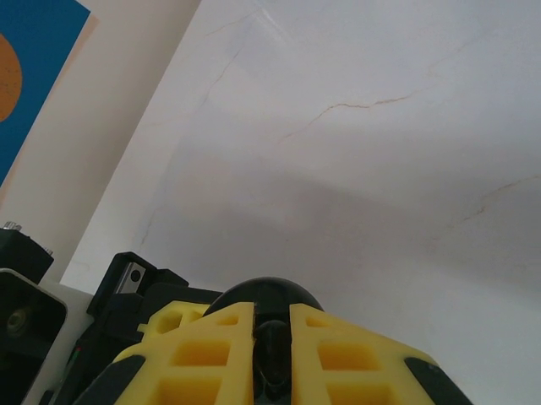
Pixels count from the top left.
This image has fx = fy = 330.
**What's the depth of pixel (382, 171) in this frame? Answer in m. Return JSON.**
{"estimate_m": 0.250}

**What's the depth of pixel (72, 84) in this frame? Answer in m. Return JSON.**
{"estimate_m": 0.566}

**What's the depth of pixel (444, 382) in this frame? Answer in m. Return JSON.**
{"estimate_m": 0.055}

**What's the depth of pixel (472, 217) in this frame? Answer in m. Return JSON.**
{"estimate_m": 0.200}

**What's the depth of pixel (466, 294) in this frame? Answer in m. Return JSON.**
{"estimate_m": 0.189}

